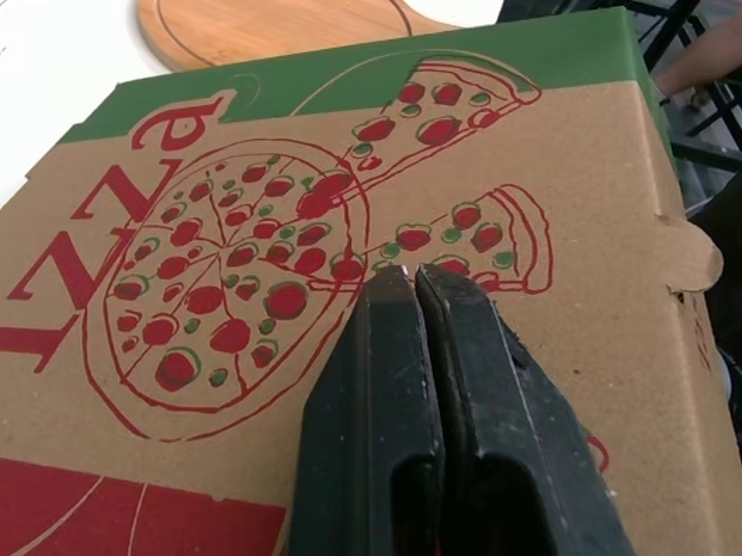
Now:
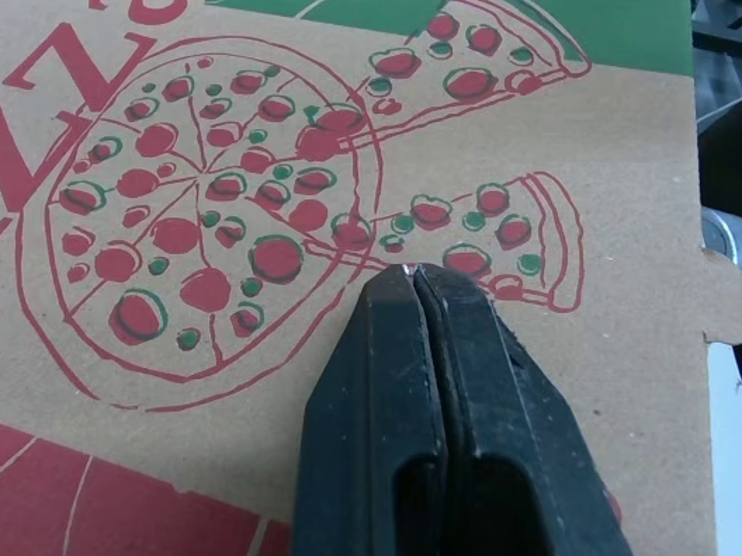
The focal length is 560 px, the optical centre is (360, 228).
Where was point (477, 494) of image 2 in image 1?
on the gripper
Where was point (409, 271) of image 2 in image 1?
on the gripper
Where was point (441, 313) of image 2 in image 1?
on the gripper
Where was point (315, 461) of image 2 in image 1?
on the gripper
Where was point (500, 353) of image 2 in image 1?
on the gripper
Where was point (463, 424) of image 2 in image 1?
on the gripper
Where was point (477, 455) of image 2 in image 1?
on the gripper
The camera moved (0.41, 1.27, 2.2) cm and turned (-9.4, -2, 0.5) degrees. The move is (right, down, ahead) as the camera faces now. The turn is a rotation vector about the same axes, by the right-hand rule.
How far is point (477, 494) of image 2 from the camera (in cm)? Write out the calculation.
Same point in image 1: it moves with the camera, so can't triangulate
Depth by eye ≈ 5.8 cm
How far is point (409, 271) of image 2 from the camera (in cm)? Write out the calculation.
Same point in image 1: it moves with the camera, so can't triangulate
Depth by eye ≈ 8.5 cm
